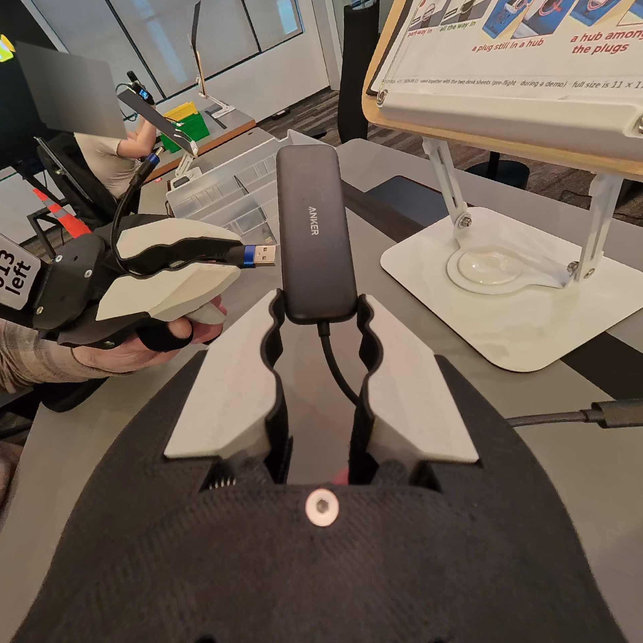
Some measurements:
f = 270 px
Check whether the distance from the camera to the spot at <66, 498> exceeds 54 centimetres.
No
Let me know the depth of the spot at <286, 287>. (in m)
0.145 metres
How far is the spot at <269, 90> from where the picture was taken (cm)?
418.6 centimetres
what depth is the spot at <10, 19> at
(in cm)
220.3 centimetres
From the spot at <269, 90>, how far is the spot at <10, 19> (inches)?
112.3 inches
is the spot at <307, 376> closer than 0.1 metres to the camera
No
